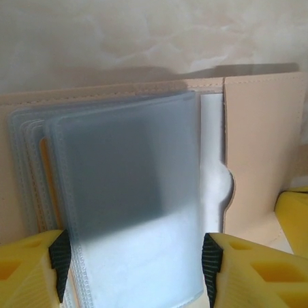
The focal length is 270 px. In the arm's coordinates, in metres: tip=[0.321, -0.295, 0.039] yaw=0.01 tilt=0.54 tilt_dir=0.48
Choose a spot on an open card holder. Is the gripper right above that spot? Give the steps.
Open card holder: pixel (125, 185)
Spot straight below the gripper: (123, 230)
Offset right in the picture ≈ 0.001 m
Offset up in the picture ≈ 0.018 m
Picture right, in the arm's axes = (cos(yaw), sin(yaw)) = (cos(0.01), sin(0.01)) = (1.000, 0.010)
Picture up, in the arm's axes = (-sin(yaw), cos(yaw)) = (-0.010, 1.000)
Move = offset right × picture right + offset up × picture up = 0.001 × (1.000, 0.010) + 0.018 × (-0.010, 1.000) = (0.001, 0.018) m
Target = tip + move = (0.321, -0.295) + (0.001, 0.018) = (0.322, -0.277) m
Length of the move = √(0.001² + 0.018²) = 0.018 m
Lined up (within 0.02 m)? 0.018 < 0.02, so yes
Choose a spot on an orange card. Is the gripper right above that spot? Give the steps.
Orange card: pixel (49, 174)
Spot straight below the gripper: (123, 230)
Offset right in the picture ≈ -0.026 m
Offset up in the picture ≈ 0.024 m
Picture right, in the arm's axes = (cos(yaw), sin(yaw)) = (cos(0.01), sin(0.01)) = (1.000, 0.010)
Picture up, in the arm's axes = (-sin(yaw), cos(yaw)) = (-0.010, 1.000)
Move = offset right × picture right + offset up × picture up = -0.026 × (1.000, 0.010) + 0.024 × (-0.010, 1.000) = (-0.026, 0.024) m
Target = tip + move = (0.321, -0.295) + (-0.026, 0.024) = (0.295, -0.271) m
Length of the move = √((-0.026)² + 0.024²) = 0.035 m
Lined up (within 0.02 m)? 0.035 ≥ 0.02, so no
